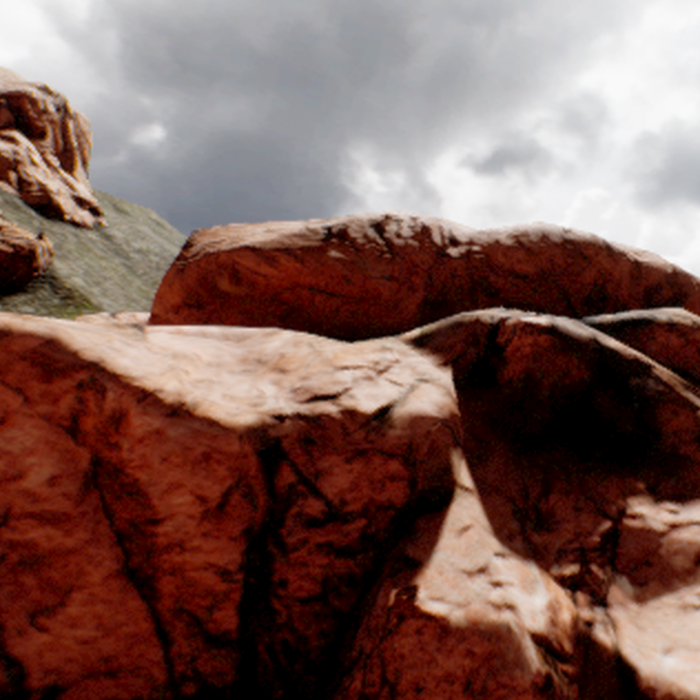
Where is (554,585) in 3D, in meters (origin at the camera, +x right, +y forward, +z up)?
(4.47, 15.07, -5.06)

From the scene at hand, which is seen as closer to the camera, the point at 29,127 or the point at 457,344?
the point at 457,344

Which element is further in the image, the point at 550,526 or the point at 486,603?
the point at 550,526

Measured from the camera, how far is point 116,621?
17.0 meters

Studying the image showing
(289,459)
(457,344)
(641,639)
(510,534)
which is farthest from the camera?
(457,344)

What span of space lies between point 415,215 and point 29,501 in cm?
1792

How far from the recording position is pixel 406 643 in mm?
14023

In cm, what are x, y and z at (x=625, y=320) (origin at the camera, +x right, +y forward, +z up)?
(957, 2317, 102)

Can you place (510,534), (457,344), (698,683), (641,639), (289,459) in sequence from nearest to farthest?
(698,683) → (641,639) → (510,534) → (289,459) → (457,344)

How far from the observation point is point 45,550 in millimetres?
17073

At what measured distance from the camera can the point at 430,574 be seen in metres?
15.2

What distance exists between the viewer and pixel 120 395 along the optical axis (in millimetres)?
17182

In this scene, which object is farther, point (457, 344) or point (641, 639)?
point (457, 344)

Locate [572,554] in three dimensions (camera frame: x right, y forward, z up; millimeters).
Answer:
(5152, 15903, -4678)

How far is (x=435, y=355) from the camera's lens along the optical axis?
884 inches

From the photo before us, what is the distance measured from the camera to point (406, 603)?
14362 mm

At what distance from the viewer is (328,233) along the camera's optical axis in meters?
28.1

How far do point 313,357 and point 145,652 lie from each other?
8.14 meters

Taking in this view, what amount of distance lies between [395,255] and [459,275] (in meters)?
2.63

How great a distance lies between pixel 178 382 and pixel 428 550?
23.7ft

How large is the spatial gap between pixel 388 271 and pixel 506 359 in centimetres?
759

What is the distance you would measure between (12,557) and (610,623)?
12.6 metres

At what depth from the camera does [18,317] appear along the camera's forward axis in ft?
66.2
